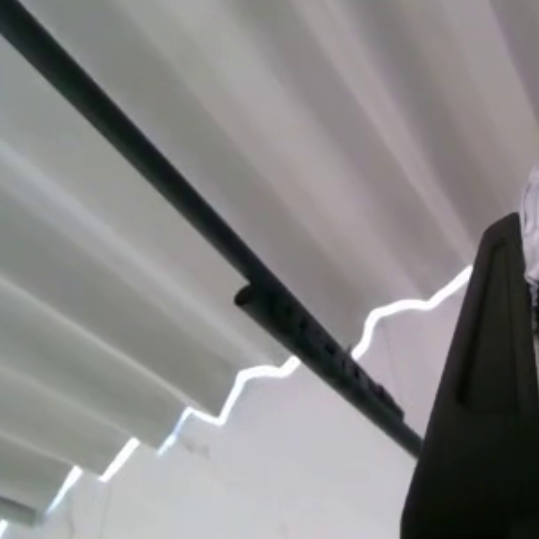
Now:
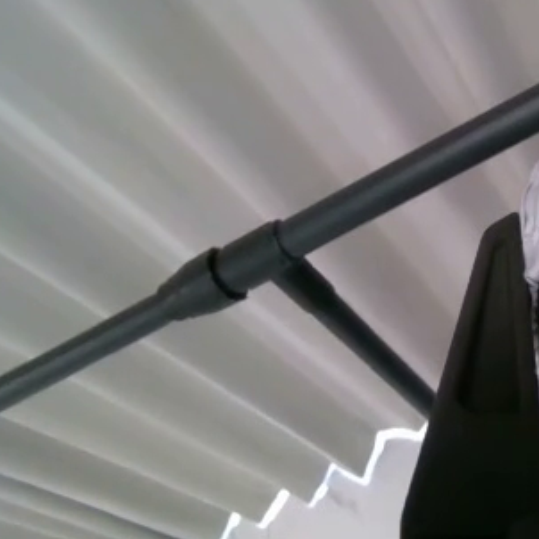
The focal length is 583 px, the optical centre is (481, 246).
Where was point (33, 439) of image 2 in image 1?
out of view
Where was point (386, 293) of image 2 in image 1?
[228, 195]
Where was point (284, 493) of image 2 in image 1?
[133, 441]
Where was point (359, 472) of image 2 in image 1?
[215, 413]
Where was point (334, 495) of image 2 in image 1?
[186, 440]
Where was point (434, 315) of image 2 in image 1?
[287, 226]
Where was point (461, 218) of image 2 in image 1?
[306, 109]
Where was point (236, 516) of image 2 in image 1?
[77, 470]
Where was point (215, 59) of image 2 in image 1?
out of view
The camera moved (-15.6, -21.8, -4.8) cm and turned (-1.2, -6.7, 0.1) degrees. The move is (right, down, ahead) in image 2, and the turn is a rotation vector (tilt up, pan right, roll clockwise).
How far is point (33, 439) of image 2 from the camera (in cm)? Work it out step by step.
Same point in image 1: out of view, so can't triangulate
Estimated depth ≈ 119.3 cm
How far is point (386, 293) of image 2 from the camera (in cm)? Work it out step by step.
Same point in image 1: (228, 195)
Lens distortion: small
Corrected for the turn = (228, 195) rotated by (1.2, 6.7, -0.1) degrees = (305, 185)
Disparity in y = 185 − 293 = -108 px
Pixels from centre = 185 − 246 = -61 px
Depth = (focal length × move down − pixels from centre × move ahead) / disparity = (583 × (-21.8) − (-61) × (-4.8)) / (-108) = (-12709.4 − 292.8) / (-108) = -13002.2 / (-108) = 120.4 cm
